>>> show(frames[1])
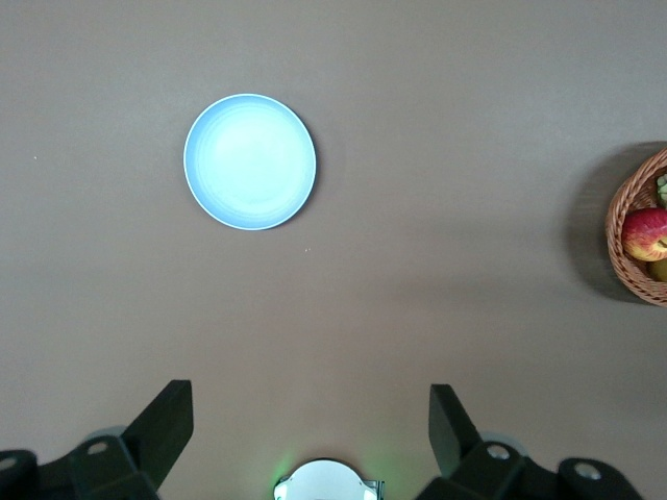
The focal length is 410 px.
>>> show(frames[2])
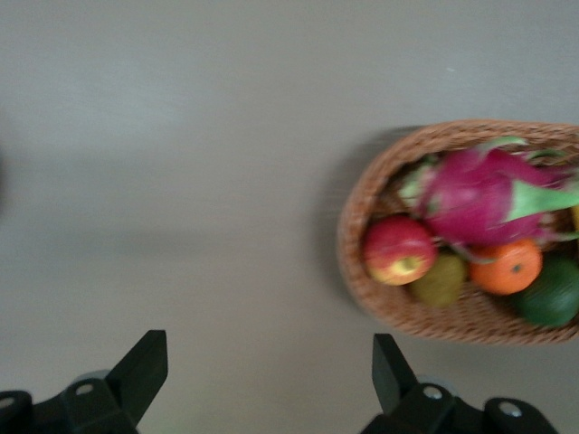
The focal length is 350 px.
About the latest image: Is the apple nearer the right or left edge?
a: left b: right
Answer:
b
